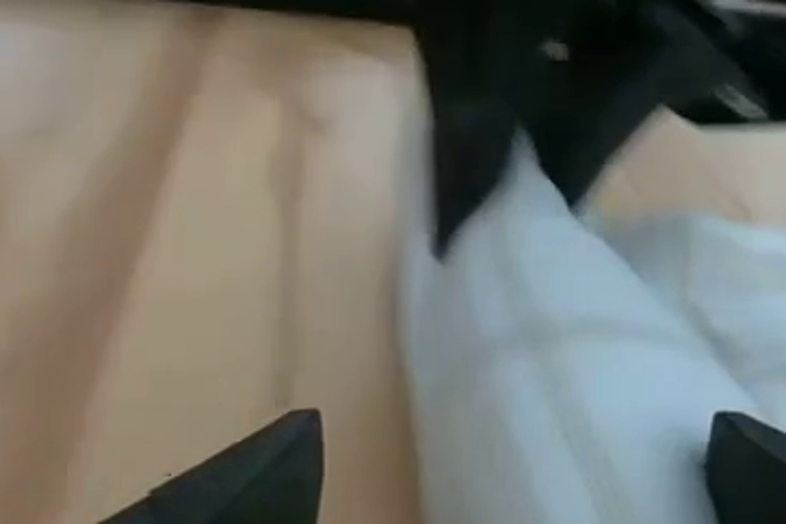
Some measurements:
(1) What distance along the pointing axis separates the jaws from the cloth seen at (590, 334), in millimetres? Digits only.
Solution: 29
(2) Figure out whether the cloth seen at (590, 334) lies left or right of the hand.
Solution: right
